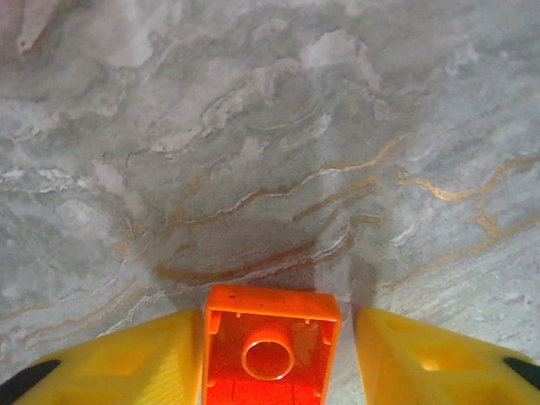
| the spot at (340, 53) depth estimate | 7.3 centimetres. |
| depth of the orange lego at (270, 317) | 8.1 centimetres. |
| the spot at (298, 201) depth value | 8.3 centimetres. |
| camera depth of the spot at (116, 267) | 8.9 centimetres. |
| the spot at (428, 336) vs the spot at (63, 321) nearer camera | The spot at (428, 336). |
